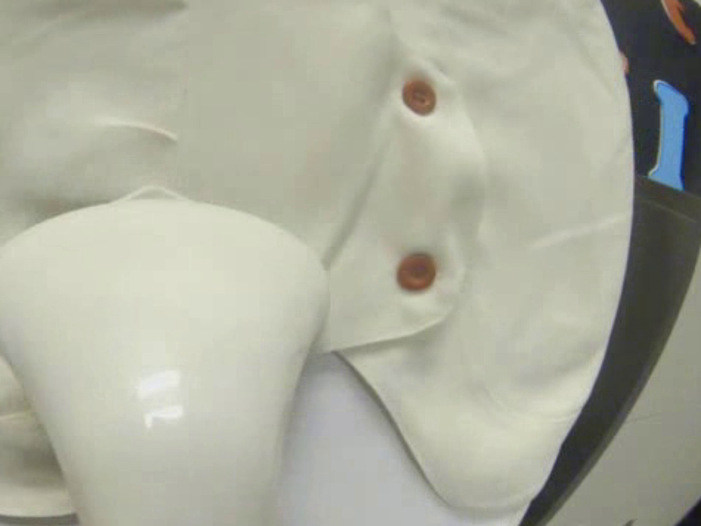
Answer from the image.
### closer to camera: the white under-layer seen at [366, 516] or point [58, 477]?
point [58, 477]

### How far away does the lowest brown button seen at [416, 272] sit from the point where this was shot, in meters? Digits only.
0.183

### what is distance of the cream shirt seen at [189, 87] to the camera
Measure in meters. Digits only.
0.152

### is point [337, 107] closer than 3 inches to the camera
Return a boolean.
false

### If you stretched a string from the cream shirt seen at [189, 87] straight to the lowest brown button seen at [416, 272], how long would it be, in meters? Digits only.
0.110

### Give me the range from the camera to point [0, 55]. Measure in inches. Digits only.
5.0

